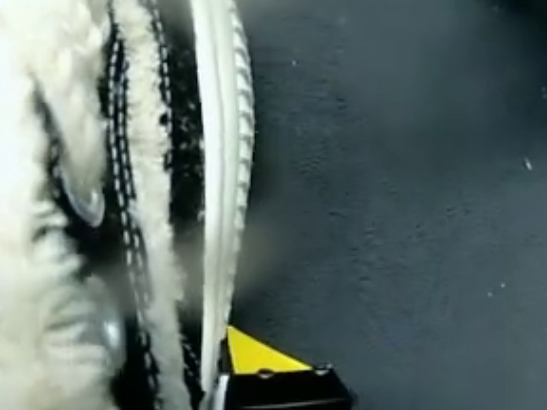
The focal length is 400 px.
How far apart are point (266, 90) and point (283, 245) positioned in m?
0.047

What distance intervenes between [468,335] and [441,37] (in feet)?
0.318

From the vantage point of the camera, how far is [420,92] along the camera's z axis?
4.67 inches

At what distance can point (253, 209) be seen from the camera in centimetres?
11.8

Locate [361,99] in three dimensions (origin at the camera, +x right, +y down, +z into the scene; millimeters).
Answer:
(28, -32, 119)

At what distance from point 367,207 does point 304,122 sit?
0.032 metres

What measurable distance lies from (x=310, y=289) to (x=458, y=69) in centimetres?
8.6

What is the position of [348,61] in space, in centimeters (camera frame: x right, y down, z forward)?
(2.5, -4.5, 12.0)

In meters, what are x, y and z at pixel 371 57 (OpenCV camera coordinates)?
(0.033, -0.046, 0.119)

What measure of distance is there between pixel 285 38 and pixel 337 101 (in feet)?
0.086

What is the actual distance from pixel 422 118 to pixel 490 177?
0.098 ft

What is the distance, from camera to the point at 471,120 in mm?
118

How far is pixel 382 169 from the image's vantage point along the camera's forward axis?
0.118 m

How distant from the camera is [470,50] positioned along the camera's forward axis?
11.9 cm

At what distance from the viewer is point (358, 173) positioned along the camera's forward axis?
118mm

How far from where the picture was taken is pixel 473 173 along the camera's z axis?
116 millimetres

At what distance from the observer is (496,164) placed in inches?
4.58

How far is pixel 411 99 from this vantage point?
118 mm
